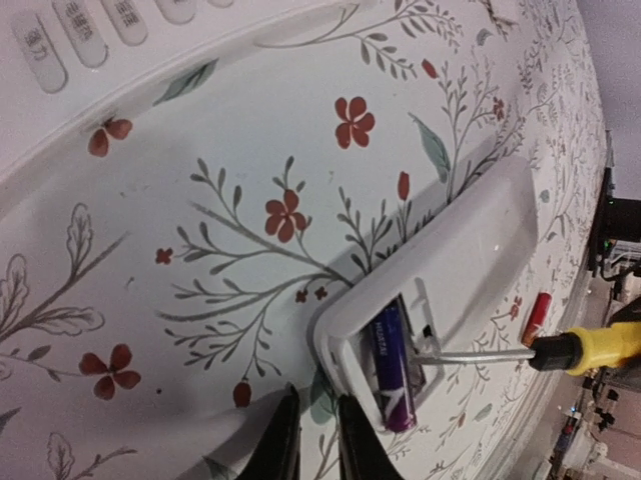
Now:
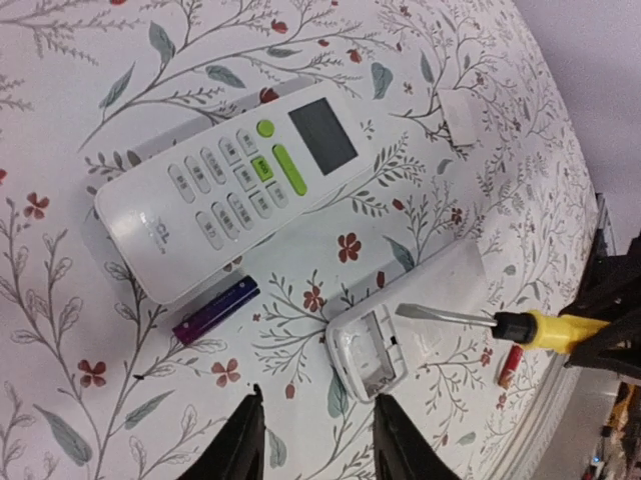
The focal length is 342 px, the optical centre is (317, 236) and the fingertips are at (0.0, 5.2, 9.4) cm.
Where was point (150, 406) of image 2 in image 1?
out of view
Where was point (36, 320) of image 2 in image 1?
out of view
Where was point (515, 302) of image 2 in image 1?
[546, 238]
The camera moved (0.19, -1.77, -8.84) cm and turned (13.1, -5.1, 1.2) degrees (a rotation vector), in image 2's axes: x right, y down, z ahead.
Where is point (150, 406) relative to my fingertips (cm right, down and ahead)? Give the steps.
Match in image 1: out of view, so can't triangulate
Estimated depth: about 12.8 cm
Right of the camera: about -7.5 cm
Down from the camera: about 7.7 cm
Offset = (right, down, depth) - fingertips = (-7.5, 7.7, 12.8) - (0.0, 5.2, 9.4) = (-7.5, 2.5, 3.4) cm
Between the fingers? no
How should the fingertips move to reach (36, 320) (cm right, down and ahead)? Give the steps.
Match in image 1: out of view, so can't triangulate
Estimated depth: about 10.7 cm
Right of the camera: about -11.8 cm
Down from the camera: about 3.6 cm
Offset = (right, down, depth) - fingertips = (-11.8, 3.6, 10.7) - (0.0, 5.2, 9.4) = (-11.8, -1.6, 1.3) cm
Between the fingers? no
